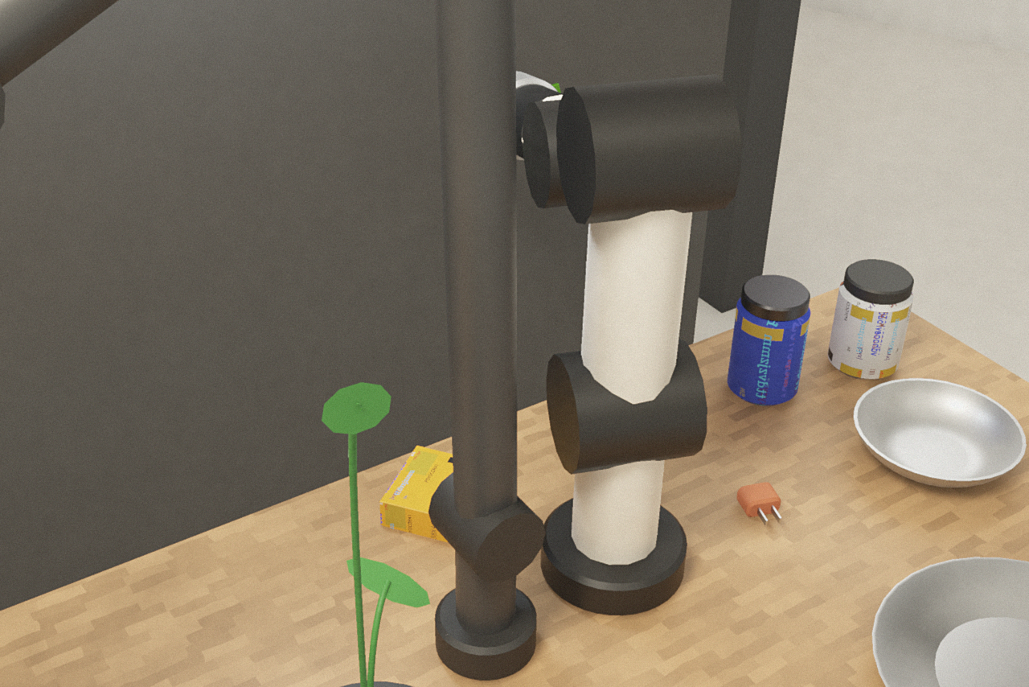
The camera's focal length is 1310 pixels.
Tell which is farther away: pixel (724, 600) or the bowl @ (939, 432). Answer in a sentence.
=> My answer is the bowl @ (939, 432).
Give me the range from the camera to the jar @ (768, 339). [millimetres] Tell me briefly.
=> Around 1225mm.
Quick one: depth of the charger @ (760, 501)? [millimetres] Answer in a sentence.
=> I'd say 1130mm.
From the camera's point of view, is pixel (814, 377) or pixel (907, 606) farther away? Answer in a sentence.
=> Pixel (814, 377) lies farther out.
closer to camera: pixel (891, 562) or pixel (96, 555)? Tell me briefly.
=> Going with pixel (891, 562).
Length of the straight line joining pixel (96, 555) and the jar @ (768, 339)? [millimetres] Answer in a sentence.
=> It comes to 743mm.
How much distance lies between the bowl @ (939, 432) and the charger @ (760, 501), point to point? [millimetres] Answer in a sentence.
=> I get 223mm.
